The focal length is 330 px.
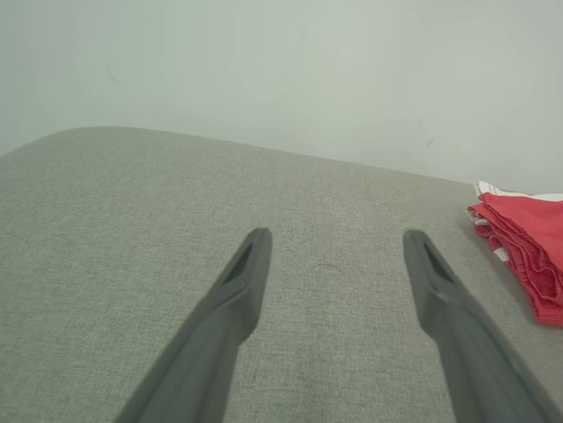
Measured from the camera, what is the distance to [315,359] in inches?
7.62

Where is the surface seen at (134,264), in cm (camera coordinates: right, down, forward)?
(-10.3, 3.8, 24.6)

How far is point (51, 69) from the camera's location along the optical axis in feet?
2.04

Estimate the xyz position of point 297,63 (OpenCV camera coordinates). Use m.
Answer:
(0.029, -0.253, 0.573)

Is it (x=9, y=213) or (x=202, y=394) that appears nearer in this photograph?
(x=202, y=394)

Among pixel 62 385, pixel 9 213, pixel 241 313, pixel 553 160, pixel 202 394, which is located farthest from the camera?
pixel 553 160

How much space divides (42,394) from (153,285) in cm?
8.1

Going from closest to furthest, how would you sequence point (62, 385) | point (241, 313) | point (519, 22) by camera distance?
point (241, 313) → point (62, 385) → point (519, 22)

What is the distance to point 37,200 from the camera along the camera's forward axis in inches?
12.05

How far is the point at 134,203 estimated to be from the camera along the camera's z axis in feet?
1.01

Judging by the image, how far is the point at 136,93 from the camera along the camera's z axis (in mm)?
628

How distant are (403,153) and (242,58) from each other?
1.116ft

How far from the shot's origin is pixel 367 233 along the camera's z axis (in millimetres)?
296

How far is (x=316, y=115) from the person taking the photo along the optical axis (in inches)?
24.14

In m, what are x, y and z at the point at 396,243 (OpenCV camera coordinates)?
(0.106, 0.028, 0.288)

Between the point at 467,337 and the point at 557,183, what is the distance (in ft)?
2.56

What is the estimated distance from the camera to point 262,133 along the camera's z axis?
0.64 meters

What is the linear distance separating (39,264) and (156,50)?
1.521 feet

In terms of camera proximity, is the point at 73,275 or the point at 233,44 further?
the point at 233,44

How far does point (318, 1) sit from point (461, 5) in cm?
22.8

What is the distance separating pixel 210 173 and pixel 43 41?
1.529 feet

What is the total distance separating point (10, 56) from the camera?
0.62 m
